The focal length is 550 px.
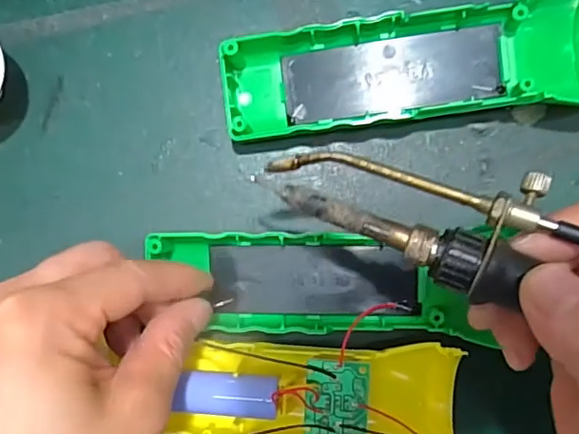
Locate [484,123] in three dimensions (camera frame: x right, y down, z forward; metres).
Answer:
(0.087, -0.040, 0.253)

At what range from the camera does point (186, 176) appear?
25.6 centimetres

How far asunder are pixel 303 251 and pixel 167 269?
66 millimetres

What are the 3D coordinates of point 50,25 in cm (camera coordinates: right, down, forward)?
(-11.0, -8.6, 26.1)

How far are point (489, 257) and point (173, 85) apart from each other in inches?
6.42

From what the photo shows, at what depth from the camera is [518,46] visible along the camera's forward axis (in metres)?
0.246

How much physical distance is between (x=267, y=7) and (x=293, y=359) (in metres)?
0.159

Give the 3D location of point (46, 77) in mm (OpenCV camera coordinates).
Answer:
(-113, -63, 259)

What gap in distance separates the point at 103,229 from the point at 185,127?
61 mm

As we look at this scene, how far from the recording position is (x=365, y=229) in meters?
0.181

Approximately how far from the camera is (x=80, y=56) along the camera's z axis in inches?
10.20

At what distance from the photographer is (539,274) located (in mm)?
152

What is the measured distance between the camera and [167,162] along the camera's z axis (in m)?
0.256

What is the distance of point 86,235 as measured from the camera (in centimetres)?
25.7

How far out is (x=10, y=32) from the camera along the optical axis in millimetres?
259

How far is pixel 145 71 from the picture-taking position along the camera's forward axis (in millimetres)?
258

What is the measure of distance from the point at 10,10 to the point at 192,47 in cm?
8.5

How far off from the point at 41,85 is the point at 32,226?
6.5 cm
